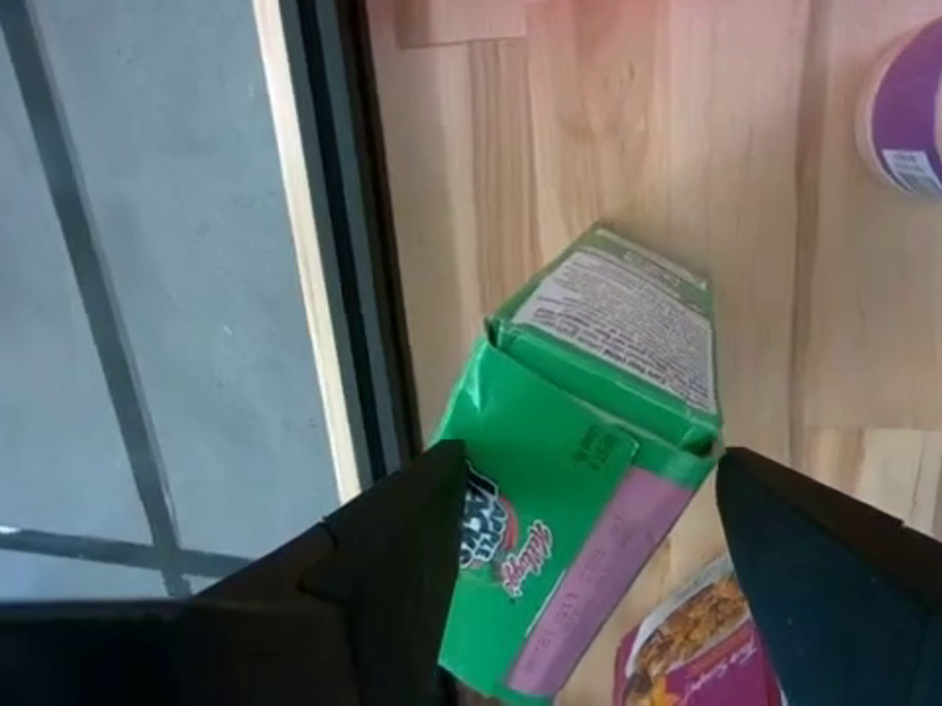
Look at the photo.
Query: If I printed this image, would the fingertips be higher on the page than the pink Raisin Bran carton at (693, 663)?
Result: Yes.
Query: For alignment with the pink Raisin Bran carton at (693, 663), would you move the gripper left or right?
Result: Looks like right.
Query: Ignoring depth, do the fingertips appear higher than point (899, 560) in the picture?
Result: Yes.
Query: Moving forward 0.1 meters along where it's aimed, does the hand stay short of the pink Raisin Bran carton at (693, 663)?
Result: no
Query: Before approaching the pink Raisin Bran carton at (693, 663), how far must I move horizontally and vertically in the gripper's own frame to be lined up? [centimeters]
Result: Move 4.0 centimeters right and 10.4 centimeters down.
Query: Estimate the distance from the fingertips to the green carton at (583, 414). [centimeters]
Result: 1.5 centimeters in a straight line.
